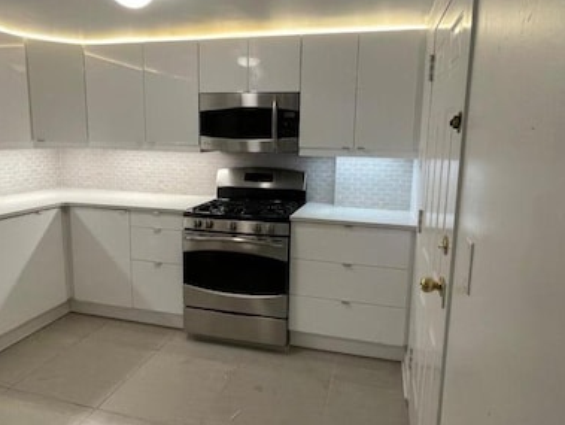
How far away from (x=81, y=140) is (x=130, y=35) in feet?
3.23

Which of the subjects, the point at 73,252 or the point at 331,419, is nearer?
the point at 331,419

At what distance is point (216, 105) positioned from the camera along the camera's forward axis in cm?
294

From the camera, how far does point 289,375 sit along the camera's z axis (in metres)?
2.60

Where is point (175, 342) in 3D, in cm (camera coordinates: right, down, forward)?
(-81, 96, 299)

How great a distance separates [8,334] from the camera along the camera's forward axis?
9.37 ft

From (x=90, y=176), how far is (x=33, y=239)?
102cm

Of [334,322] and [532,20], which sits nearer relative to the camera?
[532,20]

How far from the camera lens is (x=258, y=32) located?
285 cm

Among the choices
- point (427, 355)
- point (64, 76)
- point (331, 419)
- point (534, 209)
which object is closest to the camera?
point (534, 209)

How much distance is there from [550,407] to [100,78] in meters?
3.50

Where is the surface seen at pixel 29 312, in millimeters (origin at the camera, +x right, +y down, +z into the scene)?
(-1874, 725, 2921)

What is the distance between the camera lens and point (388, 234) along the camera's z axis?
8.47ft

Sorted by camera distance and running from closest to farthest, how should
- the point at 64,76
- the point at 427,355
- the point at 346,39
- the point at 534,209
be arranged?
the point at 534,209
the point at 427,355
the point at 346,39
the point at 64,76

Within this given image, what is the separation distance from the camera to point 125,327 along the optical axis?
10.5 feet

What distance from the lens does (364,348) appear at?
9.28 feet

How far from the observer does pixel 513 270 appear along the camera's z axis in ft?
2.40

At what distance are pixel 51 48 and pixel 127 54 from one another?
2.04ft

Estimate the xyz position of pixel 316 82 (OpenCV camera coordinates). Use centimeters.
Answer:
(24, -94, 273)

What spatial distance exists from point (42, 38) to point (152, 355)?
2.68 metres

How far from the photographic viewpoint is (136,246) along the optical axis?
3.10 metres

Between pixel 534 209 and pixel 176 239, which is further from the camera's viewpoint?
pixel 176 239

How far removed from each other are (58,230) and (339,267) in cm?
225
